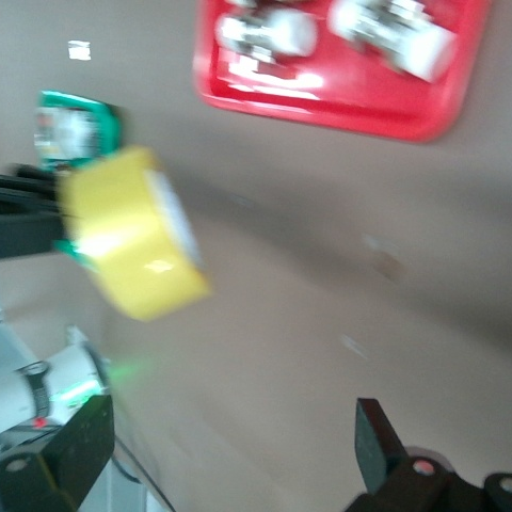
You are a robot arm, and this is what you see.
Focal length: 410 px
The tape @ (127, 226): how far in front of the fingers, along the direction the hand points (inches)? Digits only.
4.3
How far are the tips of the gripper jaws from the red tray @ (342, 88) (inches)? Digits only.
14.8
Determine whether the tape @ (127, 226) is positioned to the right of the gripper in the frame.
No.
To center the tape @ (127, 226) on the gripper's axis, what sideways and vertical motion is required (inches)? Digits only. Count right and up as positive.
(-3.0, 2.7)
